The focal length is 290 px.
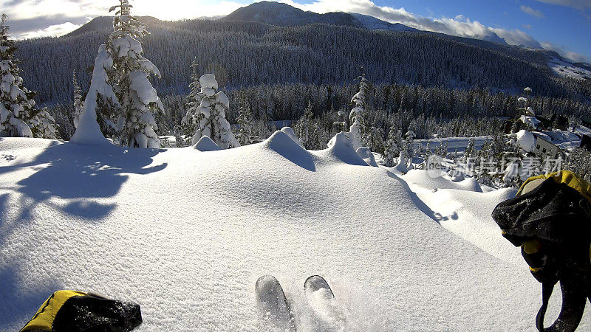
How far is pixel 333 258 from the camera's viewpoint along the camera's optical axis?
408cm

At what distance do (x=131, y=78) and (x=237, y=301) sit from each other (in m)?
14.6

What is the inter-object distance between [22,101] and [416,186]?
25130 mm

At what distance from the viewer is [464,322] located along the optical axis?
127 inches

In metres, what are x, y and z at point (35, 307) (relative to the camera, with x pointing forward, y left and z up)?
(2.55, 2.32, -1.26)

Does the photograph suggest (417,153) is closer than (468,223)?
No

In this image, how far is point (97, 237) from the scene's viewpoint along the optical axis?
347cm

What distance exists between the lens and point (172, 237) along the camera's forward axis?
384 centimetres

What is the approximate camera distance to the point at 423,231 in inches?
199

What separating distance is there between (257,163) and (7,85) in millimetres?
21687

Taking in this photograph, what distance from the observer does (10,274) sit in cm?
279

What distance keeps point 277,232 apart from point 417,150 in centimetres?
6656

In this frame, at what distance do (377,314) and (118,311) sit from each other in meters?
2.51

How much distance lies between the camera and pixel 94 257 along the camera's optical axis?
3.16 metres

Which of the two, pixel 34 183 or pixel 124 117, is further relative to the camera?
pixel 124 117

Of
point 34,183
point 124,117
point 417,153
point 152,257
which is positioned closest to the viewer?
point 152,257

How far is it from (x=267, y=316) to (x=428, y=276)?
2.33m

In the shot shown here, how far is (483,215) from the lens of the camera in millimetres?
6758

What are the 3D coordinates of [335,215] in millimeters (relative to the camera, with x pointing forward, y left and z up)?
(5328, -748, -912)

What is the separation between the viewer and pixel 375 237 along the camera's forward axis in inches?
186

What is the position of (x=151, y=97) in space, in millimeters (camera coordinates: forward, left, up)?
(14281, 7152, 3438)

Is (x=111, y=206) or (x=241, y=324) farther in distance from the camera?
(x=111, y=206)

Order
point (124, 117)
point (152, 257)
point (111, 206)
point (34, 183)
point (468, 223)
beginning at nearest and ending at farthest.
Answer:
point (152, 257), point (111, 206), point (34, 183), point (468, 223), point (124, 117)
